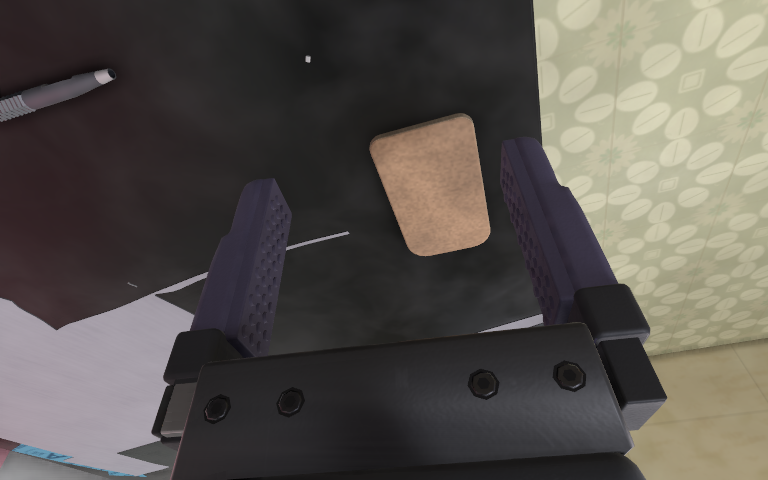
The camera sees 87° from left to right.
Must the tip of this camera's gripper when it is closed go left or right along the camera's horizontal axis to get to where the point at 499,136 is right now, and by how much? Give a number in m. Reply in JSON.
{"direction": "right", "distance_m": 0.047}

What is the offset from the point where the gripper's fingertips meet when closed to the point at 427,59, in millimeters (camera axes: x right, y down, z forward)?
(14, -46, 19)

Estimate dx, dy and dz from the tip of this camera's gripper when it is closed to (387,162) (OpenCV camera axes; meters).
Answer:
(0.000, -0.014, 0.048)

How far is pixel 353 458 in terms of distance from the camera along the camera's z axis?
0.060 metres

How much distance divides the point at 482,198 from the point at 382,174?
50mm

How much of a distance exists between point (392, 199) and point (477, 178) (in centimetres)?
4.0

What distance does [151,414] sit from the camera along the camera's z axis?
39.7 cm

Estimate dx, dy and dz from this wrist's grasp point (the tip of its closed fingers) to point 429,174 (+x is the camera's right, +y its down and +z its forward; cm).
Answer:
(1.9, -1.0, 5.3)

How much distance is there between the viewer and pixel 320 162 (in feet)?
0.593

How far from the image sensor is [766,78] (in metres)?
0.946

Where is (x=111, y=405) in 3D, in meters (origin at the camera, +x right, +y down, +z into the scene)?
(-0.252, 0.153, 0.378)

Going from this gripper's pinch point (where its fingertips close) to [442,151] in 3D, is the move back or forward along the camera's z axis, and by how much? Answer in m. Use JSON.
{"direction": "forward", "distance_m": 0.044}

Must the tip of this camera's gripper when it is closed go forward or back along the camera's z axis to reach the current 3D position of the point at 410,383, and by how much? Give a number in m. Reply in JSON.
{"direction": "back", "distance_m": 0.063}

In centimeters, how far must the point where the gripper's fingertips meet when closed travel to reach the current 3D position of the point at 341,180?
6.4

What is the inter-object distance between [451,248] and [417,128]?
0.077 meters

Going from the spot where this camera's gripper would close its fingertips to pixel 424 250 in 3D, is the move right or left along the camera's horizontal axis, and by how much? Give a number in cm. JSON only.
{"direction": "right", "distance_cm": 2.0}

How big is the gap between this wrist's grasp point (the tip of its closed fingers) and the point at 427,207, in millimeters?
70

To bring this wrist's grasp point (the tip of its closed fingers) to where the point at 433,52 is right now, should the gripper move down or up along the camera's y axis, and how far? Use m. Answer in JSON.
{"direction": "up", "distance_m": 0.048}

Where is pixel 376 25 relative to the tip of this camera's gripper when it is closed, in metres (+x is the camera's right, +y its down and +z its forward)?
(-0.004, -0.054, 0.010)

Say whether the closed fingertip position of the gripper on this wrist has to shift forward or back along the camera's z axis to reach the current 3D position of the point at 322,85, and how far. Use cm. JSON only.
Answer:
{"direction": "forward", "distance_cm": 2.6}
